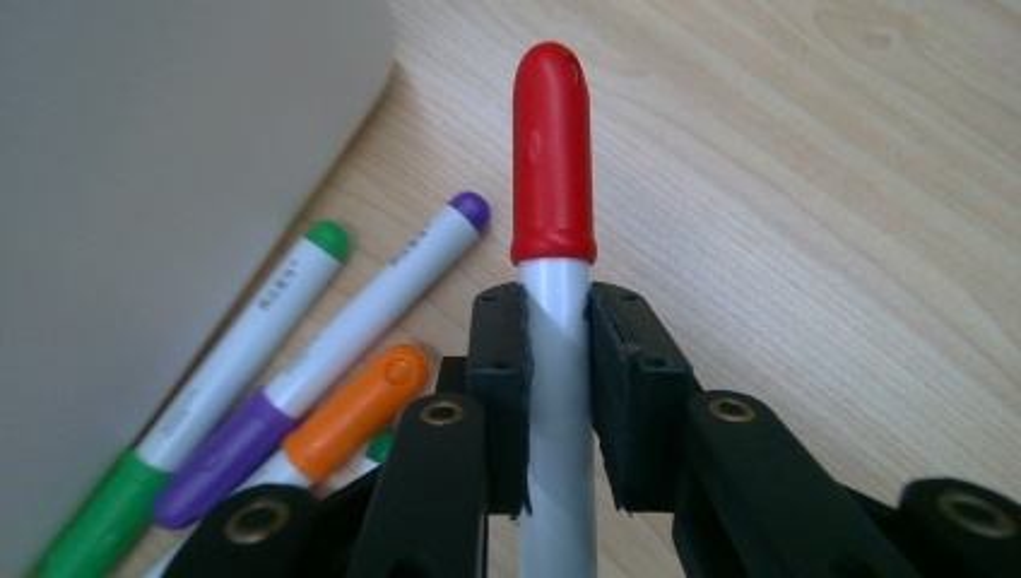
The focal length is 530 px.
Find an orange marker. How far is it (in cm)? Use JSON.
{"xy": [350, 417], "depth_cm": 14.9}
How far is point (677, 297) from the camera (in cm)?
16.9
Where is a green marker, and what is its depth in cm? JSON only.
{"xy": [242, 362], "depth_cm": 15.6}
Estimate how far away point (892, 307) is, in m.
0.165
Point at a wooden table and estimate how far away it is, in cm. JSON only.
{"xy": [817, 181], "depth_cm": 17.6}
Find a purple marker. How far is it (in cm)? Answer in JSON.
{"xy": [362, 316], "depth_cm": 15.8}
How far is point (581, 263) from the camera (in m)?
0.104
